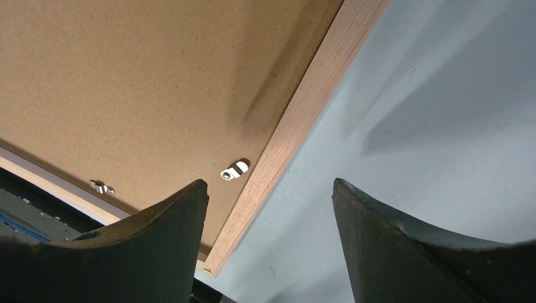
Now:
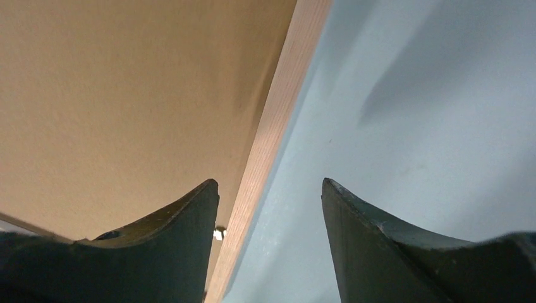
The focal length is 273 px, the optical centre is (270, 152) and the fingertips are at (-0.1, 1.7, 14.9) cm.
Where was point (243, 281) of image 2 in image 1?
[252, 241]
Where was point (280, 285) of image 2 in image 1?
[296, 250]
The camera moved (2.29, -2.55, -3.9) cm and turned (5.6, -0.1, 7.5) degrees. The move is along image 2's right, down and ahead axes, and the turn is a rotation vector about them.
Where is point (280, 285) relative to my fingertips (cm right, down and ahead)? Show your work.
Match in image 1: (296, 250)
Lens distortion: small
Corrected for the turn = (296, 250) rotated by (-5.6, 0.1, -7.5) degrees = (312, 277)
Parallax in x = 312 - 280 = 32 px
Pixels from centre = 312 - 270 = 42 px
Depth = (focal length * move right - pixels from centre * move ahead) / parallax = (273 * 2.29 - 42 * (-3.9)) / 32 = (625.17 - (-163.8)) / 32 = 788.97 / 32 = 24.7 cm
Right of the camera = (x - centre x) * depth / focal length = (280 - 270) * 24.7 / 273 = 0.9 cm
Down from the camera = (y - centre y) * depth / focal length = (285 - 152) * 24.7 / 273 = 12.0 cm
Offset = (right, down, depth) - fingertips = (0.9, 12.0, 24.7) - (-0.1, 1.7, 14.9) = (1.0, 10.3, 9.8) cm
Between the fingers? no
